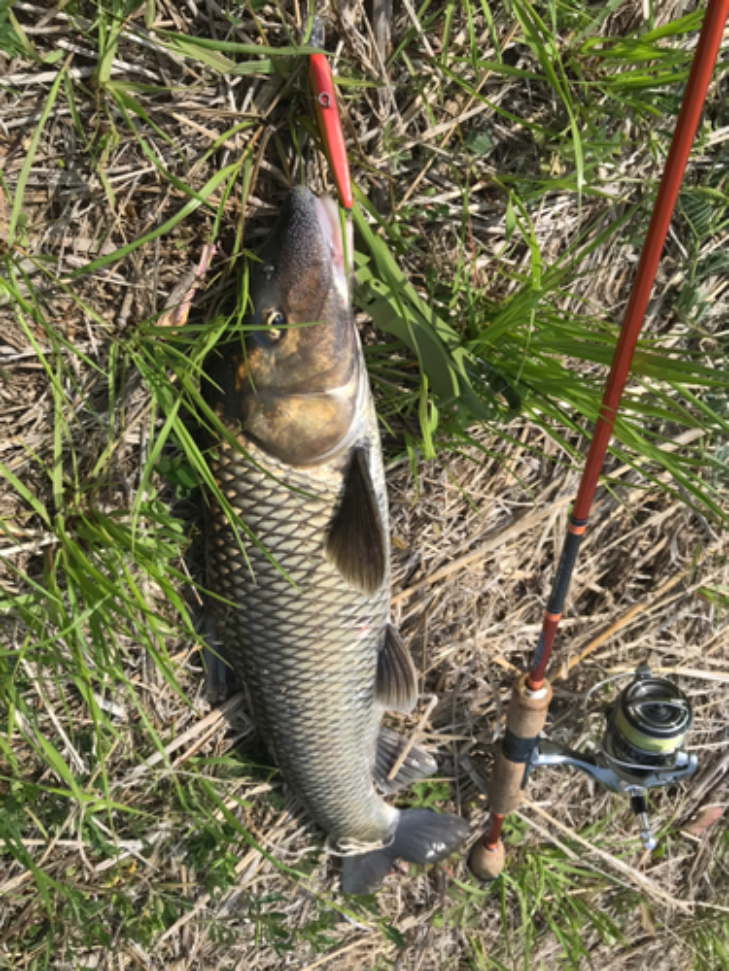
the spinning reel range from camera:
24.9 inches
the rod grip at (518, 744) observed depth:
24.6 inches
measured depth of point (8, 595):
20.7 inches
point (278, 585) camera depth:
20.8 inches
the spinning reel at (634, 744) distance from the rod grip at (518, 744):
2.8 inches
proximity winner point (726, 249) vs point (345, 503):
point (345, 503)
